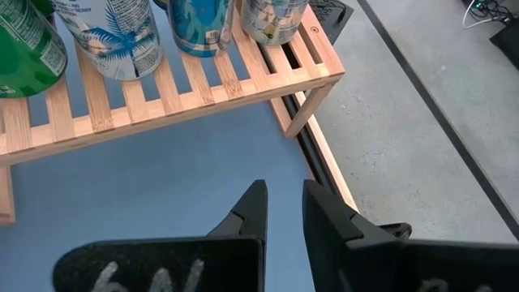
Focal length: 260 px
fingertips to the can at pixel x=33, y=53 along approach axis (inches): 3.2
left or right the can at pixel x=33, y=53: left
